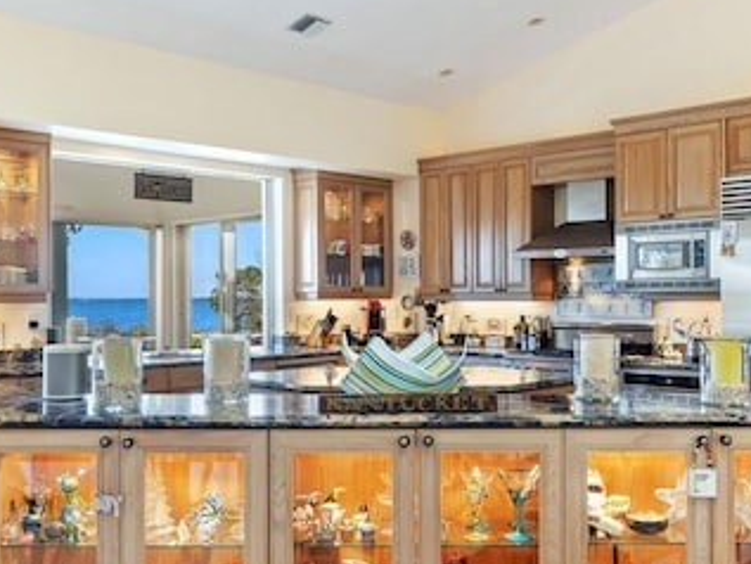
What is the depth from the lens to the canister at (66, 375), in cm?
254.5
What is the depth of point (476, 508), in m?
2.279
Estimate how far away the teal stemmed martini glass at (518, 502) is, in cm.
226.2
